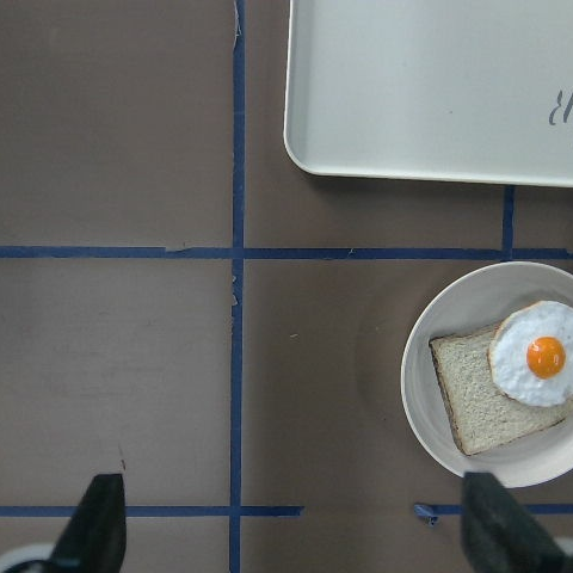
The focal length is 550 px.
Pushed sideways the long way to the frame's border, which border does the plate at pixel (479, 299) hit, right or left?
left
If the bread at pixel (487, 418) were removed, would the number of items to the right of the gripper, from the camera's view, go down?
yes
Between the plate at pixel (479, 299) and the image centre, which has the larger pixel x-coordinate, the object or the centre?
the object
Scanning the gripper right-to-left across the camera view, does it line up with the bread at pixel (487, 418) after or before crossing where it is now?
before
